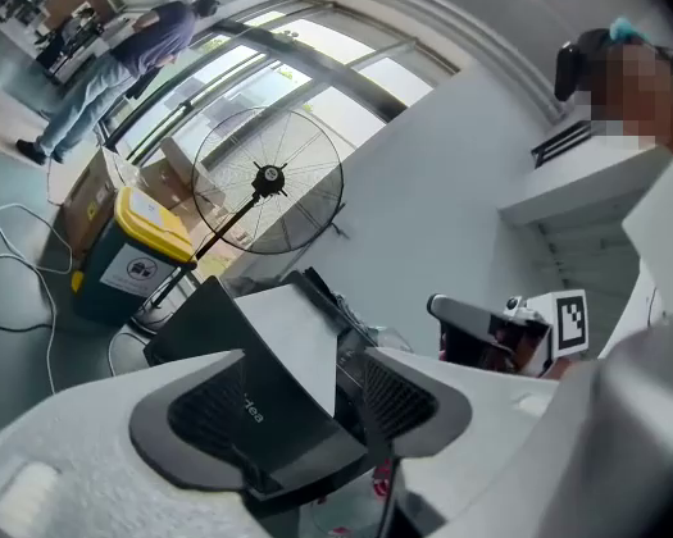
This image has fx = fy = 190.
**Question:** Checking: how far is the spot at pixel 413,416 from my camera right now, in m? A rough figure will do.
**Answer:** 0.08 m.

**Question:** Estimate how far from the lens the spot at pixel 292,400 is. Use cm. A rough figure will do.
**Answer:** 14 cm.

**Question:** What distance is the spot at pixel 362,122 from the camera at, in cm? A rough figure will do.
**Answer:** 170 cm.

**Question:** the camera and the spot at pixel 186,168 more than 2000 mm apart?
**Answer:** Nope.

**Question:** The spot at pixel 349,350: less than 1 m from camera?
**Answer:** Yep.

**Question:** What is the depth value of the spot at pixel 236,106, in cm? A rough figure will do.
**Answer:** 150 cm.

